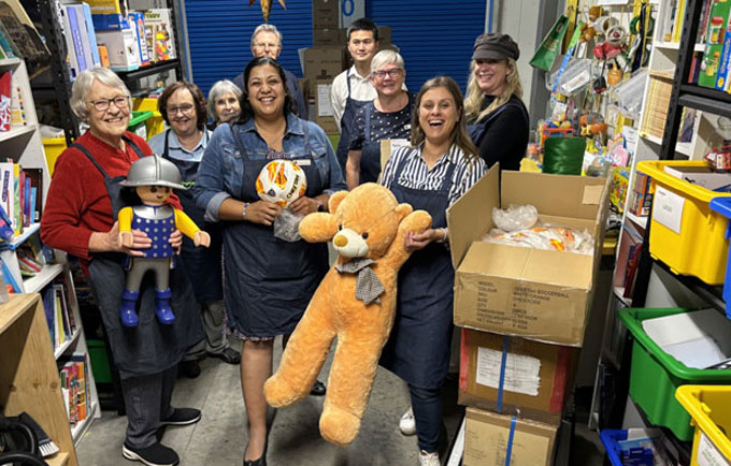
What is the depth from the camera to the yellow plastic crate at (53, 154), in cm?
226.2
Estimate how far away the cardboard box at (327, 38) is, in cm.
519.5
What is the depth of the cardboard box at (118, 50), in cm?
277.3
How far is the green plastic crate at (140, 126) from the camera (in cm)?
318.8
